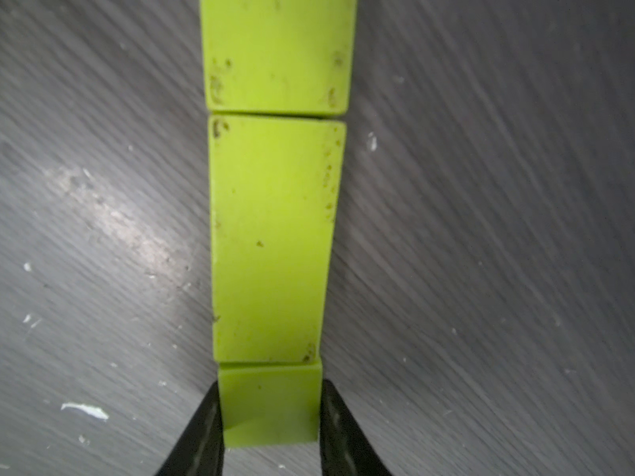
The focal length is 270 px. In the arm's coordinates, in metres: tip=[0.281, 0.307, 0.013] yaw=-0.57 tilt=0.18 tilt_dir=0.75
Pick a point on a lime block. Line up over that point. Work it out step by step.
Lime block: at (268, 415)
Where the gripper would land: (280, 391)
Offset right in the image ≈ -0.004 m
Offset up in the image ≈ 0.006 m (measured parallel to the ground, though from here the point appears below the landing spot)
Image right, in the arm's axes = (cos(yaw), sin(yaw)) = (cos(-0.57), sin(-0.57)) = (0.842, -0.540)
Image up, in the arm's axes = (-sin(yaw), cos(yaw)) = (0.540, 0.842)
Move = offset right · image right + offset up · image up = -0.004 · (0.842, -0.540) + 0.006 · (0.540, 0.842) = (0.000, 0.007) m
New position = tip + move = (0.281, 0.307) + (0.000, 0.007) = (0.281, 0.314) m
Distance to move = √(0.000² + 0.007²) = 0.007 m
Already lined up (within 0.02 m)? 0.007 < 0.02, so yes
